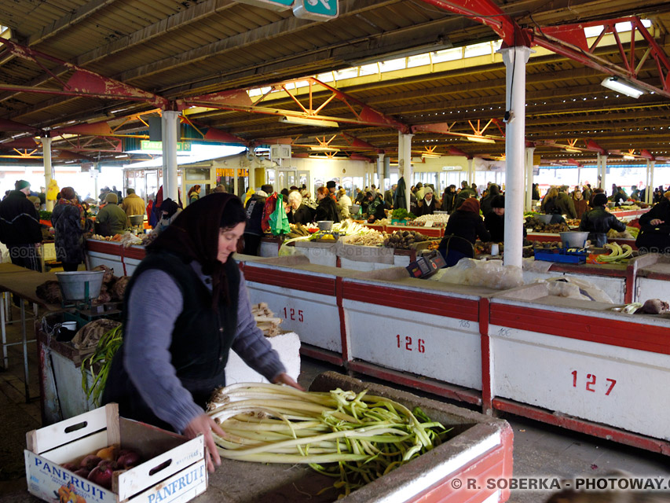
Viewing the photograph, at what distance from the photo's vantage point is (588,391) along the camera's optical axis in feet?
12.9

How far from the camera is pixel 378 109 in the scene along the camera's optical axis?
15.9 meters

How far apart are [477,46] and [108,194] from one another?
26.5ft

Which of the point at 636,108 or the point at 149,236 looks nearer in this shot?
the point at 149,236

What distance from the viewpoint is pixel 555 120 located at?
1806cm

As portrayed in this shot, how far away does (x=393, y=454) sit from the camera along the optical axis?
2.01m

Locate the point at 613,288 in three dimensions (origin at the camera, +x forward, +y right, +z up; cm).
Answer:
(617, 316, -42)

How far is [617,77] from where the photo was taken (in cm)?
855

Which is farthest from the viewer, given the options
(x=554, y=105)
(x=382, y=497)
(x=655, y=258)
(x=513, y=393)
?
(x=554, y=105)

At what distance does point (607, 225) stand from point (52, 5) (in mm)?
9125

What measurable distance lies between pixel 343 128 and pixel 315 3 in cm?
1623

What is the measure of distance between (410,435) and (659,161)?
4226 cm

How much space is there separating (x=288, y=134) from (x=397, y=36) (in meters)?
14.4

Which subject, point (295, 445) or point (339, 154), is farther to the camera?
point (339, 154)

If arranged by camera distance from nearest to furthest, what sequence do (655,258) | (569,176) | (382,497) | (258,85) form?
(382,497)
(655,258)
(258,85)
(569,176)

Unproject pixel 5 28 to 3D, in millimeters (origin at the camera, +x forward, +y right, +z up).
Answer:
(10476, -6138, 4148)

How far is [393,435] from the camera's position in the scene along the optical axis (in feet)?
7.09

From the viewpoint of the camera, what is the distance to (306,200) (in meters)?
14.5

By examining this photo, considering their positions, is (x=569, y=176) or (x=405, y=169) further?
(x=569, y=176)

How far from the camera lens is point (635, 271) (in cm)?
597

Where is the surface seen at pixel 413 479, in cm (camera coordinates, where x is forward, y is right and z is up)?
(174, 25, -72)

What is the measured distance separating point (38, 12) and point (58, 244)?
3812 millimetres

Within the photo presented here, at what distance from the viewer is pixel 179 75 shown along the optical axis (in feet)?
37.9
